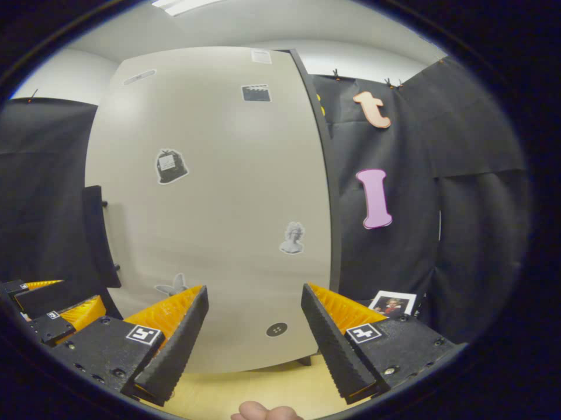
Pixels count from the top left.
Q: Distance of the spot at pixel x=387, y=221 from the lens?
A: 731 millimeters
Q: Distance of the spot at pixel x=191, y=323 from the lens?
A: 88 millimeters
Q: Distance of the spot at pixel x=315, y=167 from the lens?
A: 271 millimeters
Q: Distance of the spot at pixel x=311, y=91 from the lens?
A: 275 millimeters
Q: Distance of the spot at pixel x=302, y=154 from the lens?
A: 262 millimeters
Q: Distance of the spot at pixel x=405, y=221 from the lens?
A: 720 millimeters
